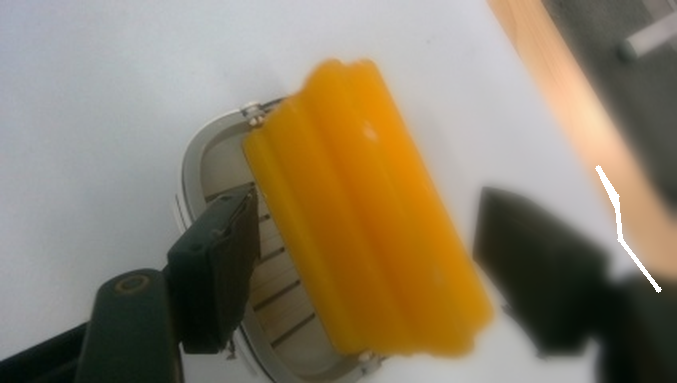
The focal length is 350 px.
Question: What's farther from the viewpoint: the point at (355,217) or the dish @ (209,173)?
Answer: the dish @ (209,173)

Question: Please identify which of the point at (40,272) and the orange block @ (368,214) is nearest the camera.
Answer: the orange block @ (368,214)

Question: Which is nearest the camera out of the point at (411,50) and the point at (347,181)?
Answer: the point at (347,181)

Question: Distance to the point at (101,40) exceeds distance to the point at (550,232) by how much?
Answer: 11 centimetres

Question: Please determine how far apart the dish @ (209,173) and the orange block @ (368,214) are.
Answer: 8 centimetres

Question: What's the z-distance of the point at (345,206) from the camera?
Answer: 13 centimetres

